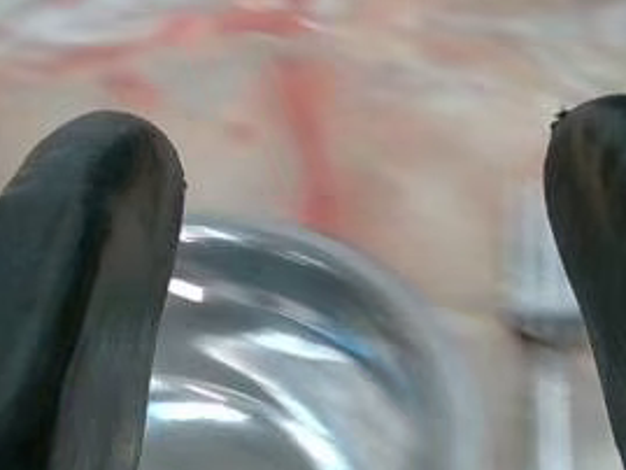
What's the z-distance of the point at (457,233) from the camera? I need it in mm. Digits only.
283
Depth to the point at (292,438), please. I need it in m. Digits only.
0.229
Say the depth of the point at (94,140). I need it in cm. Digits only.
8.4
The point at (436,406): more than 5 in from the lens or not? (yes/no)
yes
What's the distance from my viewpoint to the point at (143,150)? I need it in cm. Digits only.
8.9
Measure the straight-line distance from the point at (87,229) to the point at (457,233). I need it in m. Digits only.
0.221
